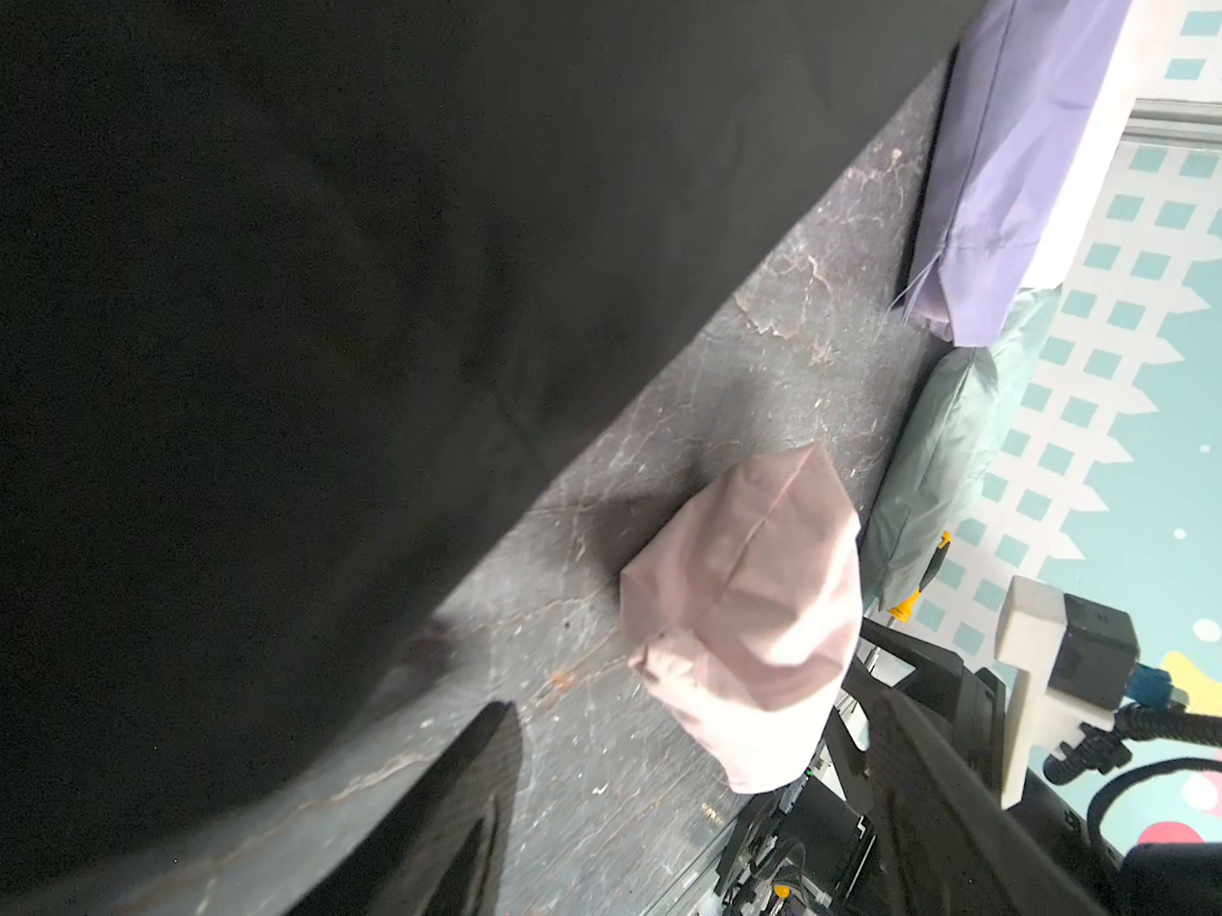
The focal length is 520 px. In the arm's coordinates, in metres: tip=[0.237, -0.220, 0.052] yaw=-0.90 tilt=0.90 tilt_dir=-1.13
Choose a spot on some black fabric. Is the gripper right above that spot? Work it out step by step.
Black fabric: pixel (339, 239)
Going straight down, the gripper lands at: (551, 611)
Gap right in the picture ≈ -0.014 m
Gap up in the picture ≈ 0.079 m
Picture right, in the arm's axes = (cos(yaw), sin(yaw)) = (cos(-0.90), sin(-0.90)) = (0.622, -0.783)
Picture up, in the arm's axes = (-sin(yaw), cos(yaw)) = (0.783, 0.622)
Move = gap right × picture right + gap up × picture up = -0.014 × (0.622, -0.783) + 0.079 × (0.783, 0.622) = (0.053, 0.060) m
Target = tip + move = (0.237, -0.220) + (0.053, 0.060) = (0.290, -0.160) m
Length of the move = √(0.053² + 0.060²) = 0.080 m
Lined up (within 0.02 m)? 0.080 ≥ 0.02, so no
